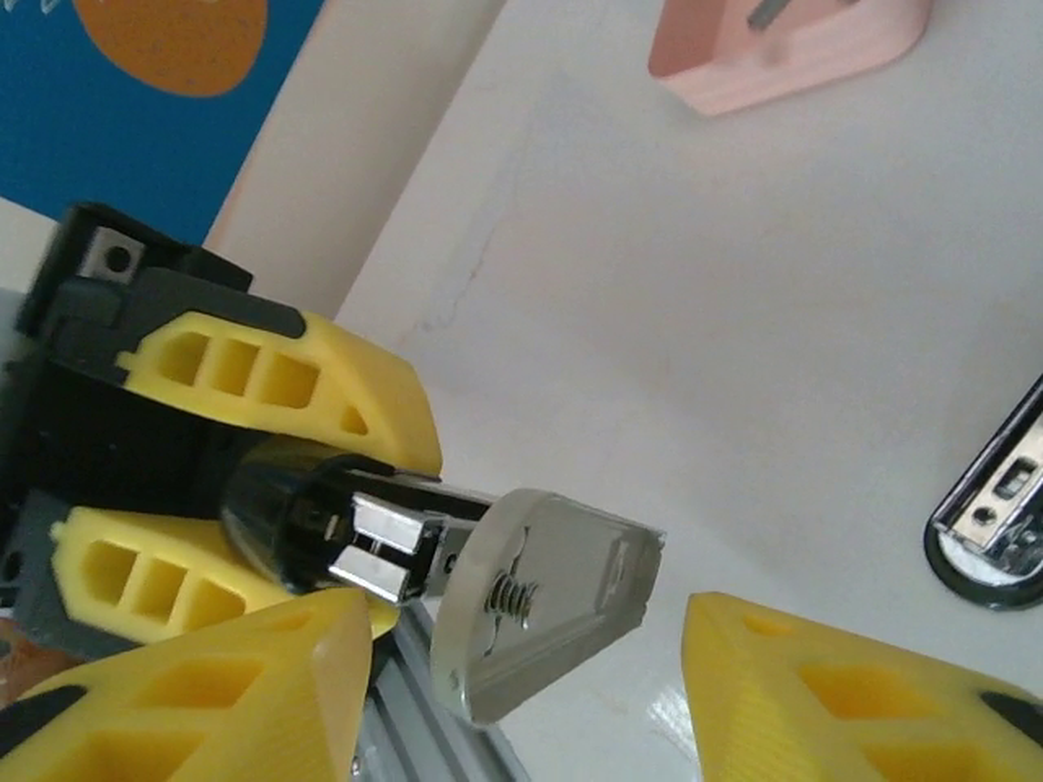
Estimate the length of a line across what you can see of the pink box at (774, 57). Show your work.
Physical span ≈ 12.1 cm
Endpoints: (651, 57), (897, 57)
Span in pixels = 897 − 651 = 246 px
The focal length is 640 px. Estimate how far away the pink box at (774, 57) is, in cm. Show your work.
Distance = focal length × physical span ÷ span in pixels = 640 × 12.1 ÷ 246 = 31.5 cm
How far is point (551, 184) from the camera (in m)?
0.454
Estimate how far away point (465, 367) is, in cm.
45.3
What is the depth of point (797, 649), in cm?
7.2
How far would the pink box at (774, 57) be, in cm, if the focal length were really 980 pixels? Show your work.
Distance = focal length × physical span ÷ span in pixels = 980 × 12.1 ÷ 246 = 48.2 cm
